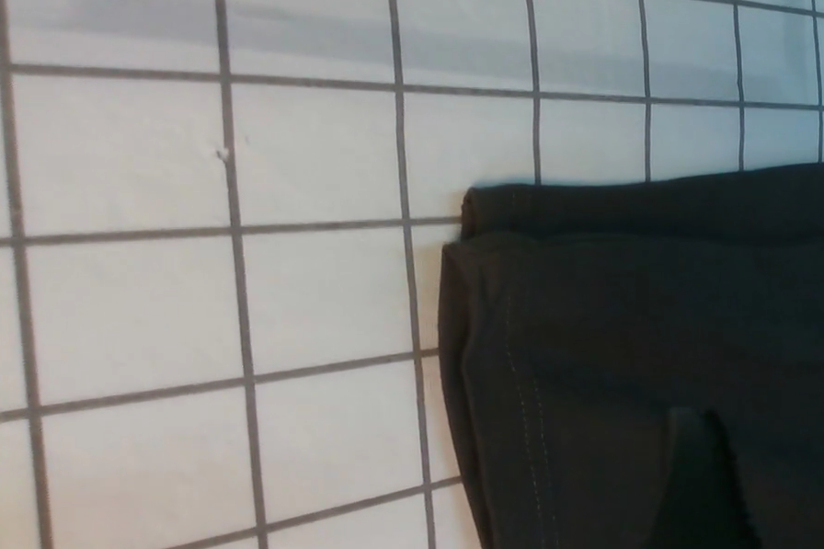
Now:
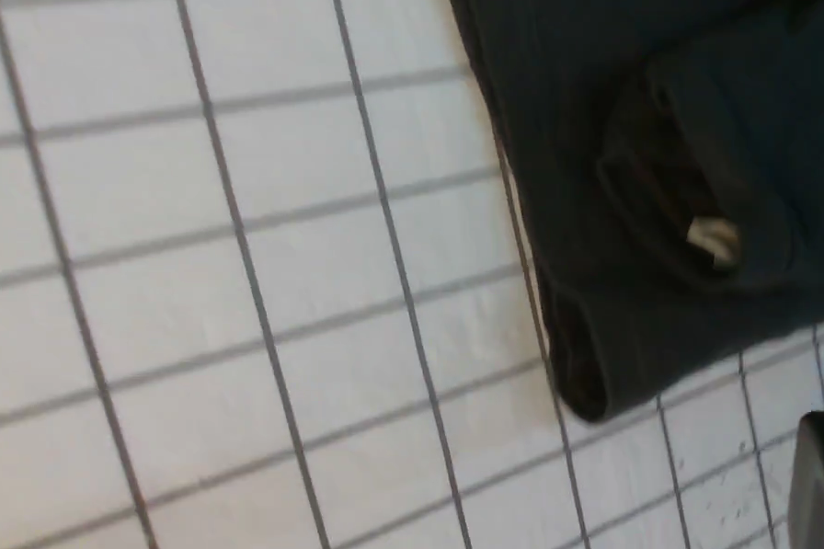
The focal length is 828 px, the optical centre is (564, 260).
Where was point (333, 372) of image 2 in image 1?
out of view
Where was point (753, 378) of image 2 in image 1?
out of view
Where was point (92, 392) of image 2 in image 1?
out of view
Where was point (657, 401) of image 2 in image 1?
out of view
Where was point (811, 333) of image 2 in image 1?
out of view
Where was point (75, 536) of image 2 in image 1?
out of view
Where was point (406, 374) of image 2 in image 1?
out of view
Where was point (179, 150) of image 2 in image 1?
out of view
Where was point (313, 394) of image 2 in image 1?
out of view
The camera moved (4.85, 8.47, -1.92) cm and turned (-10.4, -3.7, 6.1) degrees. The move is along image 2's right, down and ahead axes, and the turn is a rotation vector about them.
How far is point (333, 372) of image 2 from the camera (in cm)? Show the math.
Match in image 1: out of view, so can't triangulate
Depth ≈ 27.2 cm
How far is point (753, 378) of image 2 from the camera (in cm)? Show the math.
Match in image 1: out of view, so can't triangulate
Depth ≈ 37.2 cm
